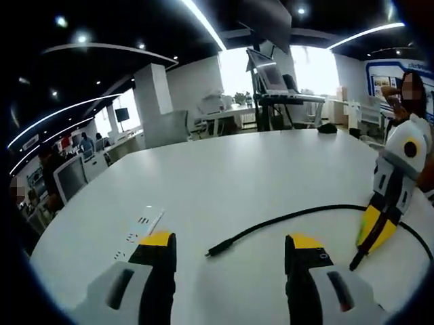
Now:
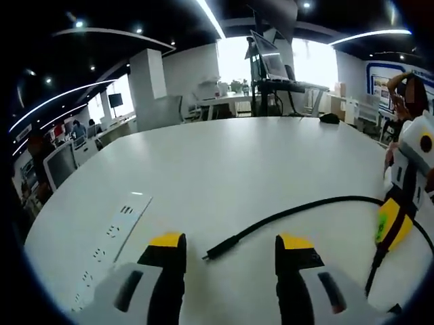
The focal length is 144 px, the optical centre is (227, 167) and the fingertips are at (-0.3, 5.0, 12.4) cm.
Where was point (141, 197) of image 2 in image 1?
[154, 210]
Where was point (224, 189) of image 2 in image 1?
[227, 201]
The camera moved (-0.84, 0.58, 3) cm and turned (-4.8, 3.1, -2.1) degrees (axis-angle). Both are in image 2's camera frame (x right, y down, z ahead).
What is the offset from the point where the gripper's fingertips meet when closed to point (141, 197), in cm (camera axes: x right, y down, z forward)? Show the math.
In image 1: (154, 210)
Lens distortion: too large to triangulate
Depth ≈ 19.4 cm
Right of the camera ≈ -13.7 cm
Down from the camera ≈ 4.8 cm
From the fingertips = (right, down, depth) - fingertips = (-13.7, 4.8, 19.4) - (-0.3, 5.0, 12.4) = (-13.4, -0.2, 7.0) cm
If I closed now, would that point be between the fingertips? no
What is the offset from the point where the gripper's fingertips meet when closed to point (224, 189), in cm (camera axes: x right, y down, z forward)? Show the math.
In image 1: (227, 201)
Lens distortion: small
Corrected for the turn = (227, 201) rotated by (4.8, -3.1, 2.1) degrees = (218, 188)
Shift in x = 218 - 224 = -6 px, too small to triangulate
Depth ≈ 19.4 cm
Right of the camera = (x - centre x) · depth / focal length = (224 - 227) · 19.4 / 144 = -0.4 cm
Down from the camera = (y - centre y) · depth / focal length = (189 - 167) · 19.4 / 144 = 3.0 cm
From the fingertips = (right, down, depth) - fingertips = (-0.4, 3.0, 19.4) - (-0.3, 5.0, 12.4) = (-0.1, -2.0, 7.0) cm
If I closed now, would that point be between the fingertips? no
